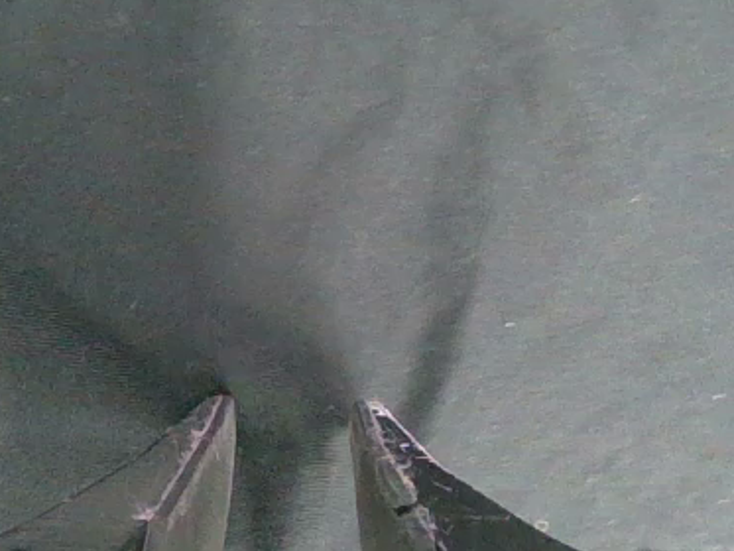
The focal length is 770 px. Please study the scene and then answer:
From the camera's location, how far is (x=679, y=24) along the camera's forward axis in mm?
174

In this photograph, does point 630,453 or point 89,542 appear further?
point 630,453

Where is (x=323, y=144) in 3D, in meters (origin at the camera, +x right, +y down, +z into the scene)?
(-0.008, -0.024, 0.144)

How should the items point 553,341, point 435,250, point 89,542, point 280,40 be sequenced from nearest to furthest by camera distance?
point 89,542
point 280,40
point 435,250
point 553,341

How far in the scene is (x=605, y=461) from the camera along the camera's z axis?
0.202m

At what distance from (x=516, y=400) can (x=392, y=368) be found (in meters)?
0.037

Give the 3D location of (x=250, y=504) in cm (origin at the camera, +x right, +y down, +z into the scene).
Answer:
(-2.5, 4.9, 16.0)

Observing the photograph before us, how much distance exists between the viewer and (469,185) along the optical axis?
161 mm

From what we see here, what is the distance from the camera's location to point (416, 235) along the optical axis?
15.8 cm

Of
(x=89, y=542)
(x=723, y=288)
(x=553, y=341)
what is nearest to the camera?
(x=89, y=542)

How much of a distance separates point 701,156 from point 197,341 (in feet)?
0.409

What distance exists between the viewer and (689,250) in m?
0.195

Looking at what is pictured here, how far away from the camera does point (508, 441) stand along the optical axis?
0.611 ft

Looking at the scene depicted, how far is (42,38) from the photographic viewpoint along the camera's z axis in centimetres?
12.1

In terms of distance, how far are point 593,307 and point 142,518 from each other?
0.431ft

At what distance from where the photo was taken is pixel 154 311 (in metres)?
0.140

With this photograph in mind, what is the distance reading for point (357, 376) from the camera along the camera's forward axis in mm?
159

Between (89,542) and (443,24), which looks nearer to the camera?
(89,542)

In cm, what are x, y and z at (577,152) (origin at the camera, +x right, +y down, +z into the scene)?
(4.5, -2.6, 17.1)

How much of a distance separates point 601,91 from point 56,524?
0.139 metres

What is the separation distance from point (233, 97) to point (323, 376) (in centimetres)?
5.8

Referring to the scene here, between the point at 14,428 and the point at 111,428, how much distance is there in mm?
18
